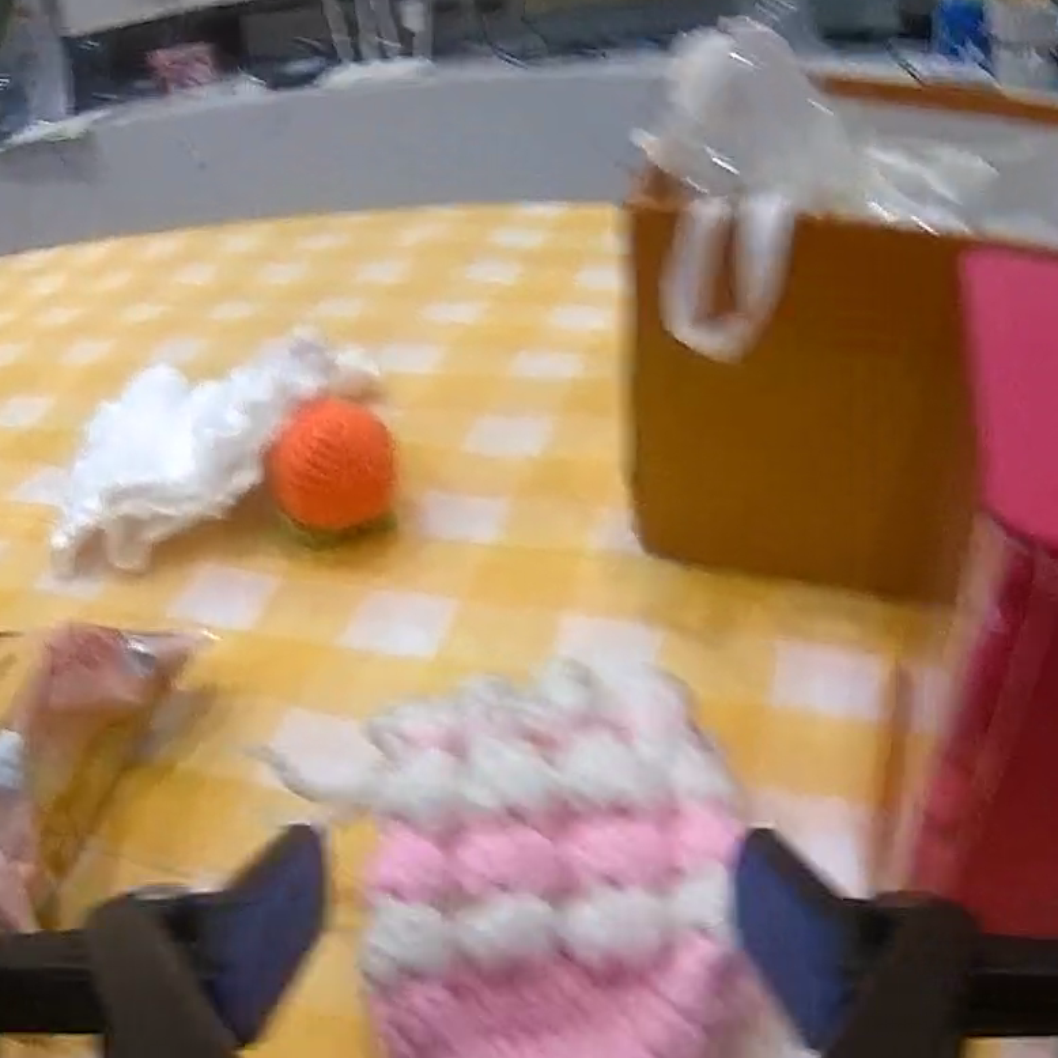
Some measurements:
### gripper aperture needed for the orange crocheted ball, in centimeters? No need to be exact. Reply in plain English.
Probably around 4 cm.

